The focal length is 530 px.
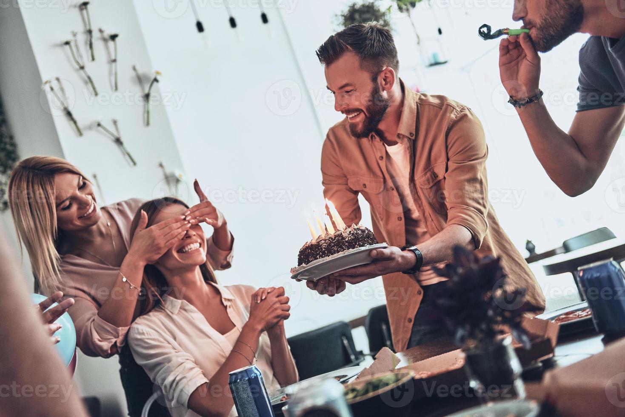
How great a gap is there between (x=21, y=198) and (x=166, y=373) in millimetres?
1297

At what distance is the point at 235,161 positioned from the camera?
496 cm

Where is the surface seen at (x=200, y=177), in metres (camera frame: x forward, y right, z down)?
(4.75, -1.01, -0.28)

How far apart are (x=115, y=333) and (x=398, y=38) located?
410 centimetres

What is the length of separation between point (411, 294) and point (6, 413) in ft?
6.28

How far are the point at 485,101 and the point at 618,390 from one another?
198 inches

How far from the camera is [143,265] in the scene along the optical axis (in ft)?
7.97

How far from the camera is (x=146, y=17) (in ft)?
15.6

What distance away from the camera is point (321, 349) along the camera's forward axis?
2949 millimetres

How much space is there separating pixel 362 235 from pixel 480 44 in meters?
4.04

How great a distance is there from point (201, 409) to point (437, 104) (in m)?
1.60

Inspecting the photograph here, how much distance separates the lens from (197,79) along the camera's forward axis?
4.95m

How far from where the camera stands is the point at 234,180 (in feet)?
16.1

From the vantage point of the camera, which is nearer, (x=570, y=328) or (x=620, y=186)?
(x=570, y=328)

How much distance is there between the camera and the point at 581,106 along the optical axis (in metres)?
1.83

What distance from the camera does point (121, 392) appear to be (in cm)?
393

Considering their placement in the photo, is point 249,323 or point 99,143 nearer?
point 249,323

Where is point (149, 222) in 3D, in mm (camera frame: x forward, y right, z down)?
(2582, -798, 68)

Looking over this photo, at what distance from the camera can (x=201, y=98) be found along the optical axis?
194 inches

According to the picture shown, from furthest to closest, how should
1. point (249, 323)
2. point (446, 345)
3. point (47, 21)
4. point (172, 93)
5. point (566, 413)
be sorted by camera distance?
point (172, 93)
point (47, 21)
point (249, 323)
point (446, 345)
point (566, 413)

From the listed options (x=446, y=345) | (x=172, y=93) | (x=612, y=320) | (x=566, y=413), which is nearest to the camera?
(x=566, y=413)

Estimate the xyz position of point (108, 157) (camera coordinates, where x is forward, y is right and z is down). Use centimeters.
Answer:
(401, -155, -39)

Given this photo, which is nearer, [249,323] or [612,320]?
[612,320]
